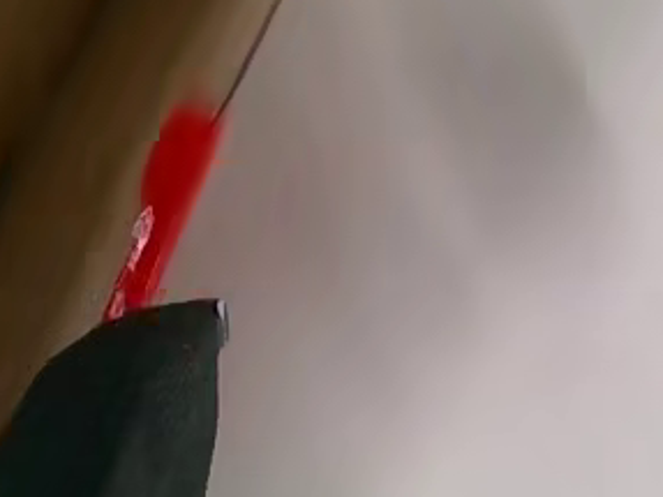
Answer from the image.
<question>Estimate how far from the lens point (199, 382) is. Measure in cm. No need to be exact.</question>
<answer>Roughly 9 centimeters</answer>
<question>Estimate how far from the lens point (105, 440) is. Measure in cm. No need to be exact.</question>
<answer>Roughly 7 centimeters</answer>
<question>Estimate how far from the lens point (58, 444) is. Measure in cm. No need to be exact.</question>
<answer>Roughly 7 centimeters</answer>
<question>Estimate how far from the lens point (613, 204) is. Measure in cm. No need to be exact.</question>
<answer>Roughly 15 centimeters</answer>
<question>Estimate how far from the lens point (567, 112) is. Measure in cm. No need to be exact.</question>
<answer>Roughly 16 centimeters</answer>
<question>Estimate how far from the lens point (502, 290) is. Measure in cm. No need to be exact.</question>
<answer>Roughly 16 centimeters</answer>
